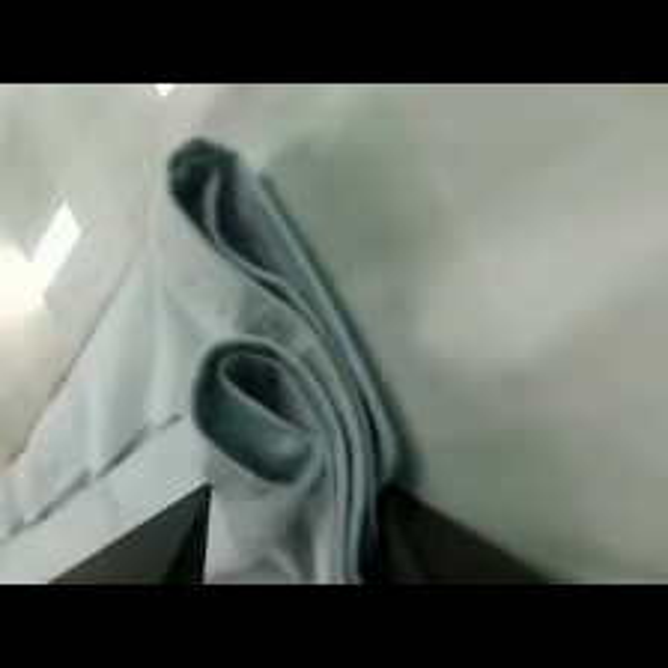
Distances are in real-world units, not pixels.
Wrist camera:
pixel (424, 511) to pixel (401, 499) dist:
0.008 metres.
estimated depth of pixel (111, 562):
0.139 metres.
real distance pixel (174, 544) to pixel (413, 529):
0.056 metres.
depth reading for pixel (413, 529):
0.162 metres.
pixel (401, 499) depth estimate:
0.176 metres.
